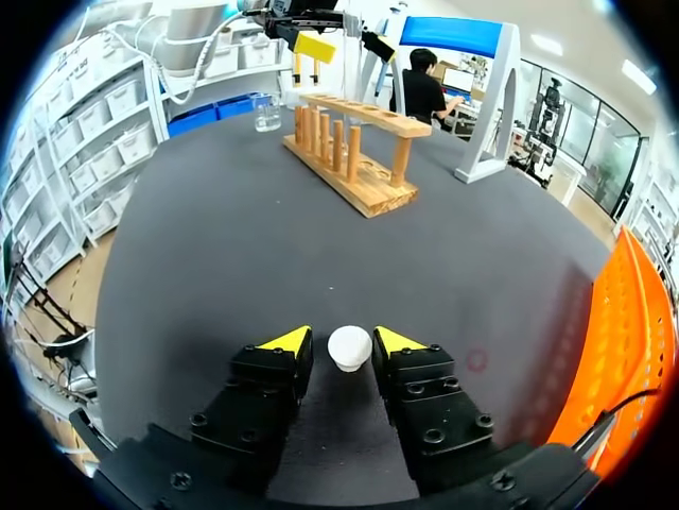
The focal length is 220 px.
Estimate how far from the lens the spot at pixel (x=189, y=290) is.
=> ~146 mm
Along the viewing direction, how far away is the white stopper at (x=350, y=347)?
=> ~99 mm
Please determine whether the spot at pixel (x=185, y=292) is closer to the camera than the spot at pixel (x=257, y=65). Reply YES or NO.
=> YES
